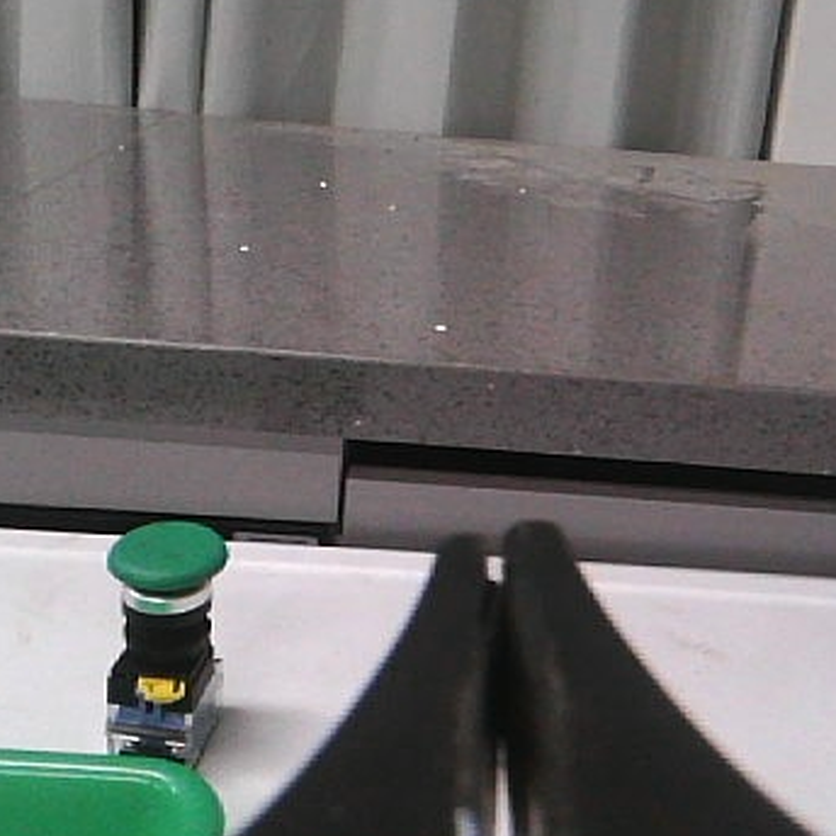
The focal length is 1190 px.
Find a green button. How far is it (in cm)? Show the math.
Position in the image: (164, 557)
Edges: (110, 556), (227, 556)
Size in pixels = 227 - 110 = 117 px
Real size ~ 3.7 cm
Depth = focal length * real size / size in pixels = 1190 * 3.7 / 117 = 37.6 cm
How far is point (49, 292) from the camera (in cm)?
57.7
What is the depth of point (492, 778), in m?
0.07
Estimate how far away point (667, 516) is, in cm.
57.4
